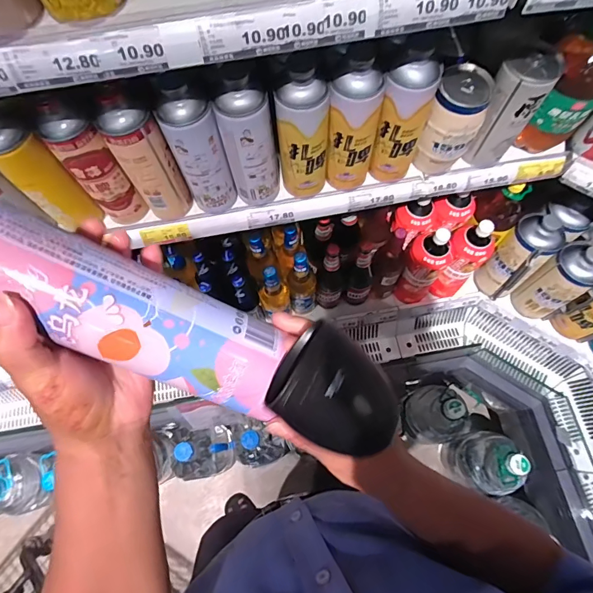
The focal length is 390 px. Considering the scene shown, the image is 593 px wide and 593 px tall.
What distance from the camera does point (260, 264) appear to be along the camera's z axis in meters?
0.93

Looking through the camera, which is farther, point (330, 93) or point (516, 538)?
point (330, 93)

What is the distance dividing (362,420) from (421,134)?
568mm

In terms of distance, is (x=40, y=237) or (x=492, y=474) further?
(x=492, y=474)

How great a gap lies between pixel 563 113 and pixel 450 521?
25.34 inches

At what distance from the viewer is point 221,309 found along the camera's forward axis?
261 mm

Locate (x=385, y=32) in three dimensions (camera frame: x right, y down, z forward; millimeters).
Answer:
(97, -289, 428)

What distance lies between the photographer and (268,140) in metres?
0.59

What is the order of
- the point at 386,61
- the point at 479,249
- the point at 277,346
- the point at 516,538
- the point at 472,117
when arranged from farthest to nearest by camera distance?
the point at 479,249
the point at 472,117
the point at 386,61
the point at 516,538
the point at 277,346

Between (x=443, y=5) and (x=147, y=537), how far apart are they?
570 mm

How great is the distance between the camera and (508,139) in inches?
26.21

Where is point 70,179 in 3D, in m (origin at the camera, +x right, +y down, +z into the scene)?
(-0.352, -0.182, 0.610)

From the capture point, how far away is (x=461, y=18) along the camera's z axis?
0.43 m

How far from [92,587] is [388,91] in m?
0.63

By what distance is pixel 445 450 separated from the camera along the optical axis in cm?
123.3

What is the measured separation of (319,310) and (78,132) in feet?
2.22

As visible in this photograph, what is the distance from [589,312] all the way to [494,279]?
0.690 ft

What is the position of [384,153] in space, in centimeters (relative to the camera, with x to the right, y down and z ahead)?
(14.8, -24.1, 66.1)

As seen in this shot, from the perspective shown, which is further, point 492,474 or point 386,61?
point 492,474

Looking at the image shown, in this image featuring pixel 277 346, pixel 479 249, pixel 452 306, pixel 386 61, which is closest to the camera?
pixel 277 346

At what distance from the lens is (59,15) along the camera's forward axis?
1.265 ft

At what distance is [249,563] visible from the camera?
0.35 m

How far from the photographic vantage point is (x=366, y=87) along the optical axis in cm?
53.6
